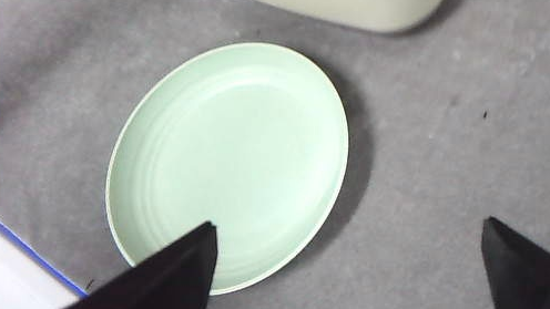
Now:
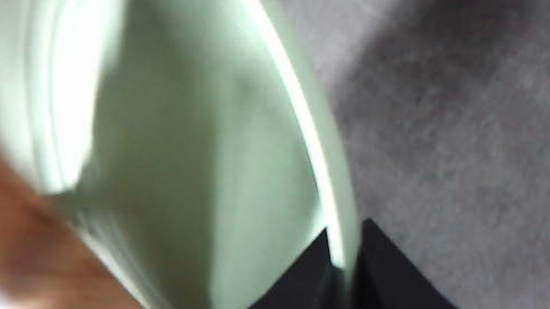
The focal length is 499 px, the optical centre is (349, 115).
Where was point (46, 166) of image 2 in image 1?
out of view
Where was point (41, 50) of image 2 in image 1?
out of view
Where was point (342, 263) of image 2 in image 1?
moved
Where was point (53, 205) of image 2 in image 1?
out of view
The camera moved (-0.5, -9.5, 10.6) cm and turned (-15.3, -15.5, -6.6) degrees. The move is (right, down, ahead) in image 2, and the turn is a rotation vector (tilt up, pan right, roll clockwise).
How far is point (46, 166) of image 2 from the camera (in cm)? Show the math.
Match in image 1: out of view, so can't triangulate
Estimated depth ≈ 21.5 cm
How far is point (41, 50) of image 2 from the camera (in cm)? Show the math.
Match in image 1: out of view, so can't triangulate
Estimated depth ≈ 20.4 cm
